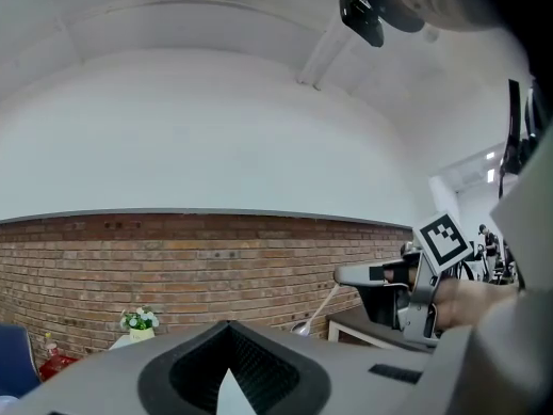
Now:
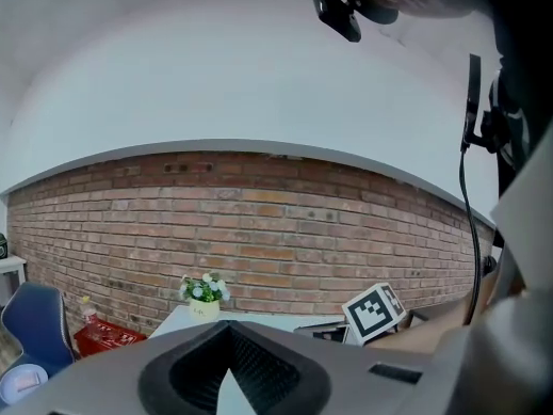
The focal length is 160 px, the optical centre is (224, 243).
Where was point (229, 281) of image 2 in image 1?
[159, 311]
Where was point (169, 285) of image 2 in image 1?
[114, 319]
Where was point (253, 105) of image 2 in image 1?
[165, 178]
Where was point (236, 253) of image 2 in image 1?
[162, 290]
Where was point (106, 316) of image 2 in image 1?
[64, 351]
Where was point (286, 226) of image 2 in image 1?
[198, 266]
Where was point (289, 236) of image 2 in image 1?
[201, 273]
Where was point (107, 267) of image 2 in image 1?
[62, 307]
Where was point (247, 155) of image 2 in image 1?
[166, 214]
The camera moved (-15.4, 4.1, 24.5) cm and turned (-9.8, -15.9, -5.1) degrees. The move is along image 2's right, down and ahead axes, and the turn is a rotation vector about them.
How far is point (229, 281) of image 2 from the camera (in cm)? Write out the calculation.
In image 1: (159, 311)
Lens distortion: too large to triangulate
Depth ≈ 67.2 cm
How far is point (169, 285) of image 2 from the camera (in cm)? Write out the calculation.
In image 1: (114, 319)
Lens distortion: too large to triangulate
Depth ≈ 70.7 cm
